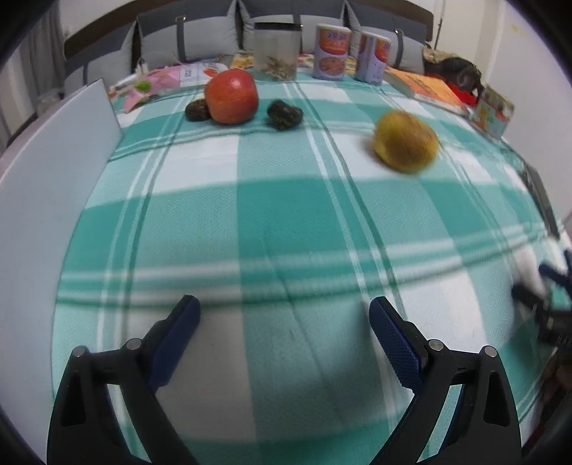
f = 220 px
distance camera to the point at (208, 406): 8.5 centimetres.
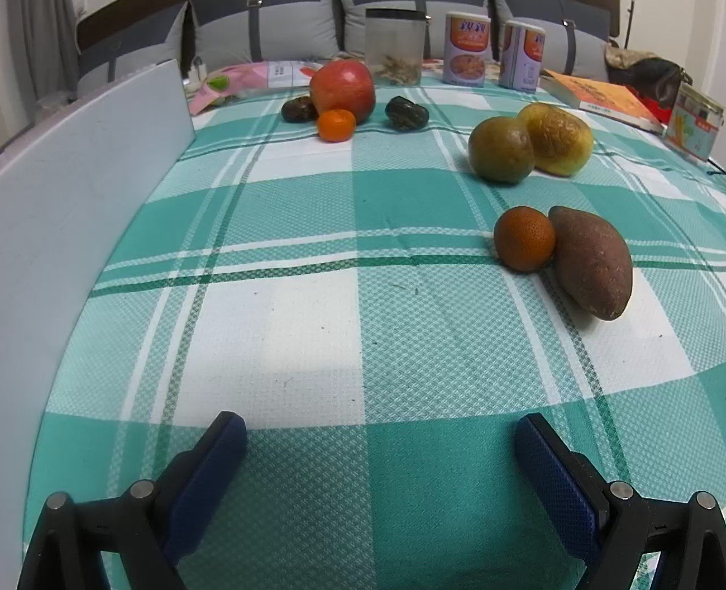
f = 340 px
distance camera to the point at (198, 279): 16.6 centimetres.
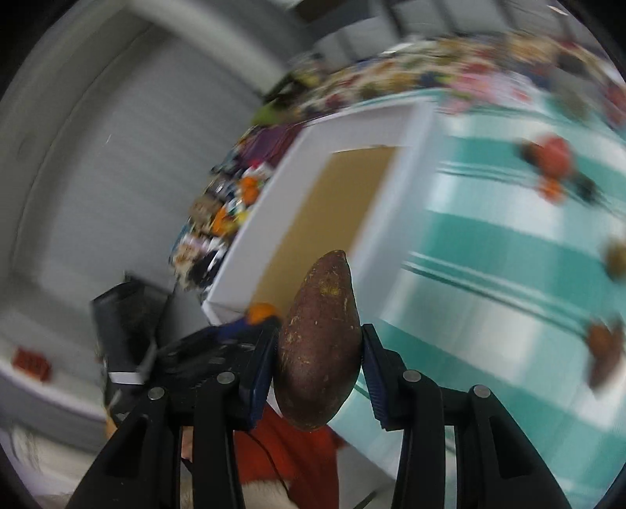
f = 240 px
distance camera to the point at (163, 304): 268.0 centimetres.
